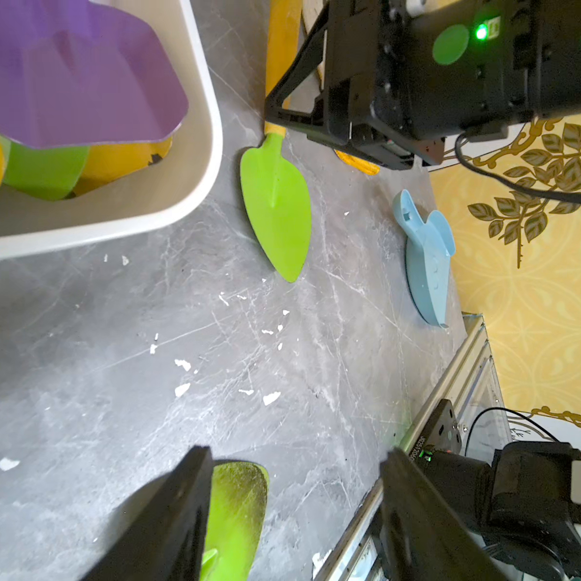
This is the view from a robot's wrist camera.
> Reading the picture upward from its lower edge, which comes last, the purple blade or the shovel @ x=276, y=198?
the purple blade
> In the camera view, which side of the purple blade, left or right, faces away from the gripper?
left
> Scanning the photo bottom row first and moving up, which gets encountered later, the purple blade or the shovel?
the purple blade
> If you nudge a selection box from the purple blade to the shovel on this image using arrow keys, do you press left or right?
right
